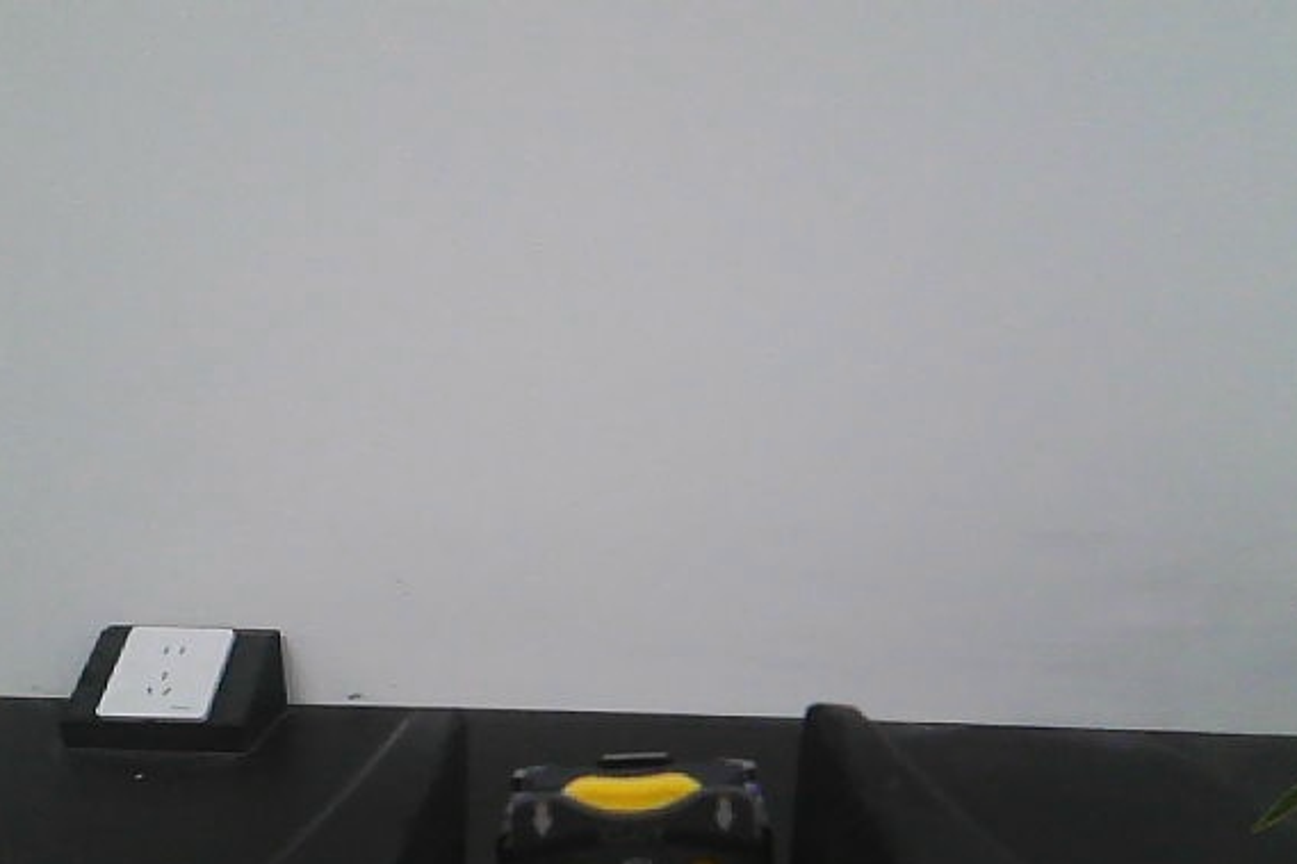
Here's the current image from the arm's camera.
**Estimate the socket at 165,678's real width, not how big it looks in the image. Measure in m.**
~0.087 metres

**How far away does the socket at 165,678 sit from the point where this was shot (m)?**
~0.904 metres

